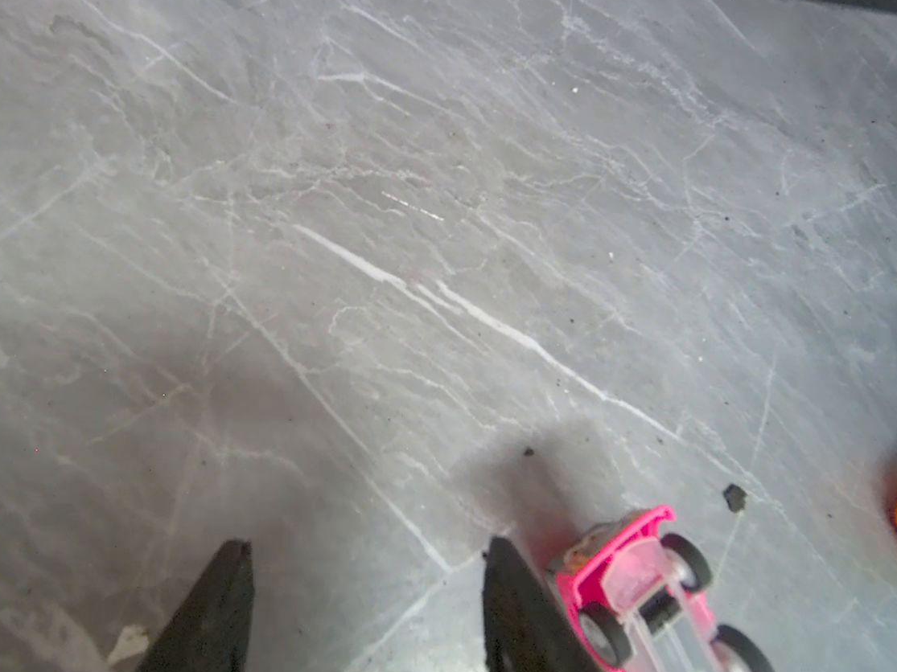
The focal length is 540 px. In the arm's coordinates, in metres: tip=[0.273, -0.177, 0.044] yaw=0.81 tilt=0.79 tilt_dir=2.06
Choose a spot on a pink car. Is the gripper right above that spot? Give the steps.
Pink car: pixel (685, 667)
Spot straight below the gripper: (320, 536)
Gap right in the image ≈ 0.069 m
Gap up in the image ≈ -0.021 m
Image right, in the arm's axes = (cos(yaw), sin(yaw)) = (cos(0.81), sin(0.81)) = (0.689, 0.724)
Image up, in the arm's axes = (-sin(yaw), cos(yaw)) = (-0.724, 0.689)
Move = gap right × image right + gap up × image up = 0.069 × (0.689, 0.724) + (-0.021) × (-0.724, 0.689) = (0.063, 0.035) m
Goal = tip + move = (0.273, -0.177) + (0.063, 0.035) = (0.336, -0.142) m
Length of the move = √(0.063² + 0.035²) = 0.072 m
Lined up (within 0.02 m)? 0.072 ≥ 0.02, so no
